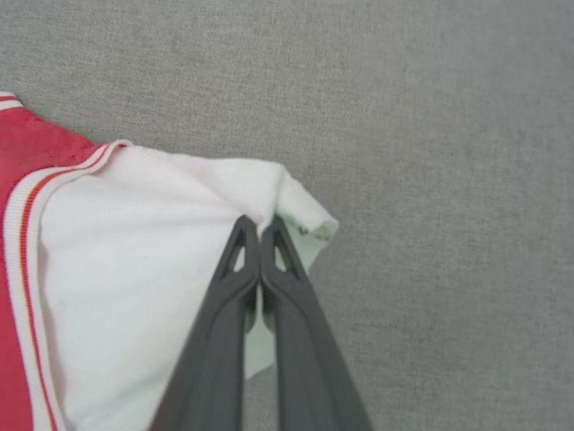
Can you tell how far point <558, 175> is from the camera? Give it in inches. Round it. Roughly 9 in.
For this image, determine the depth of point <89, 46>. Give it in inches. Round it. Roughly 8 in.
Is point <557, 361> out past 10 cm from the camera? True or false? True.
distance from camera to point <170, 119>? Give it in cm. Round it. Roughly 20 cm.
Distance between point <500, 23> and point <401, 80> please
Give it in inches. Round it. Roughly 4 in.
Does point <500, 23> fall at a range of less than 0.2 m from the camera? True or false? False.
